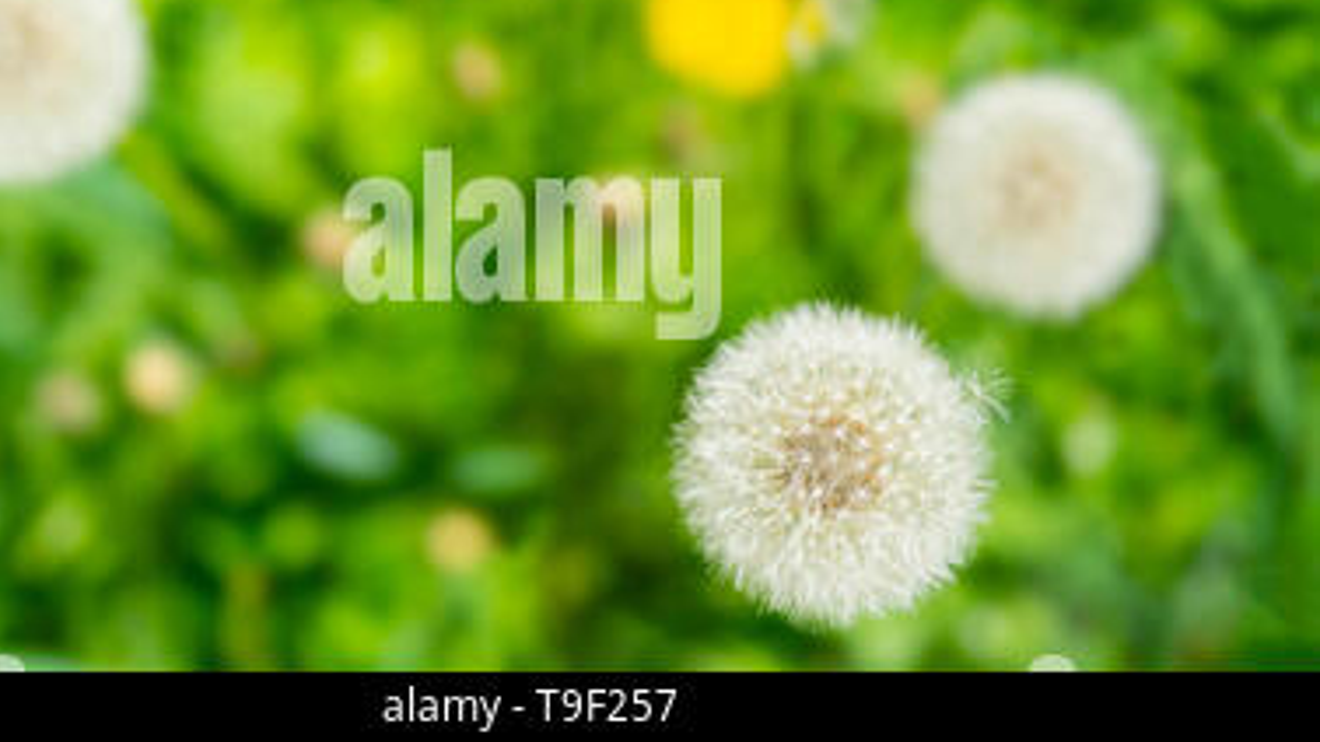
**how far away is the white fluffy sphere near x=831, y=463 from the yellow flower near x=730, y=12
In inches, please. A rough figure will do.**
6 inches

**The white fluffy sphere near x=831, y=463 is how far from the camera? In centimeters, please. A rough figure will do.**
36 centimeters

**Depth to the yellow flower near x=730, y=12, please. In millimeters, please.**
492 millimeters

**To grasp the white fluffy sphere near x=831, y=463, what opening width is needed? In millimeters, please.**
44 millimeters

